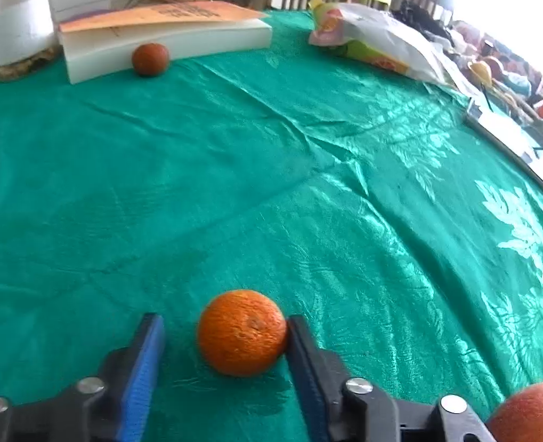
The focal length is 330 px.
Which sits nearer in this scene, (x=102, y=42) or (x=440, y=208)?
(x=440, y=208)

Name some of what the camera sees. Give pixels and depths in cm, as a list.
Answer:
- snack bag [375, 39]: 30.2 cm
- green tablecloth [172, 184]: 16.8 cm
- small reddish fruit [149, 59]: 23.0 cm
- orange [242, 338]: 10.2 cm
- white box [166, 39]: 24.9 cm

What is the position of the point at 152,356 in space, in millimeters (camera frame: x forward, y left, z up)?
(94, 37, -43)

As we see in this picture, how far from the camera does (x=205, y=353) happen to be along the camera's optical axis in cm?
10.6

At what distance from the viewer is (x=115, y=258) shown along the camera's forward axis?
0.442ft

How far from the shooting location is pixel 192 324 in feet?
0.406

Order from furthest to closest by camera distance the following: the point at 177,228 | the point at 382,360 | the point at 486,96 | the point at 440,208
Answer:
the point at 486,96
the point at 440,208
the point at 177,228
the point at 382,360

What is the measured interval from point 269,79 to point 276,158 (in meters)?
0.108

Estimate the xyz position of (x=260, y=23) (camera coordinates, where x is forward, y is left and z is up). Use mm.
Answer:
(298, 4, 204)

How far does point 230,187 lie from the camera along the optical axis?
0.174 metres

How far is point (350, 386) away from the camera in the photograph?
7.6cm

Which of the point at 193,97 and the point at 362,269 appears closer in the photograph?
the point at 362,269

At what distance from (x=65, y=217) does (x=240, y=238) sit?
0.296 ft

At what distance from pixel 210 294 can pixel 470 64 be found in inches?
27.76

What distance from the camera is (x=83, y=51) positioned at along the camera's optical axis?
21.9 cm

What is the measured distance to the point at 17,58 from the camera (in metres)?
0.215

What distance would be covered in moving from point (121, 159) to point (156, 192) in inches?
1.43

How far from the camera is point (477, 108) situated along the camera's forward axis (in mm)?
319
